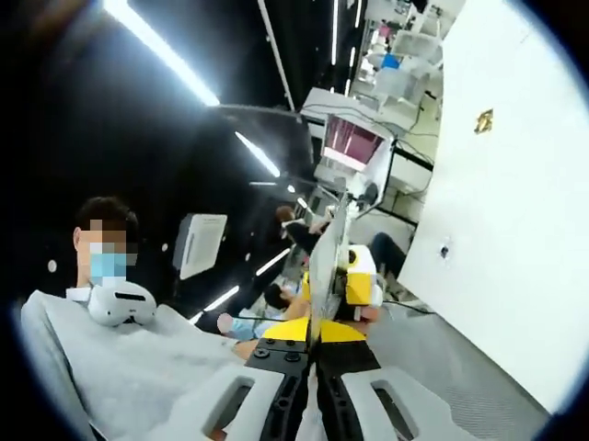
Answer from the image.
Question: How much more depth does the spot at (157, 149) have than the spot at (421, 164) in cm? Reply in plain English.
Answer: Around 67 cm, I think.

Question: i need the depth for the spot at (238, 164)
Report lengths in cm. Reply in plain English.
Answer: 292 cm.

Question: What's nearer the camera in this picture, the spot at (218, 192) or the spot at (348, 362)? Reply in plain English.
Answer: The spot at (348, 362) sits closer.

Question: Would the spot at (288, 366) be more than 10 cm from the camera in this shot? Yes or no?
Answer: No.

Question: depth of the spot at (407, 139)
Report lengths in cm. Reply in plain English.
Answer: Close to 300 cm.

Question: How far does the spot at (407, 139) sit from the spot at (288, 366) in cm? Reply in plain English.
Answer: Roughly 390 cm in a straight line.

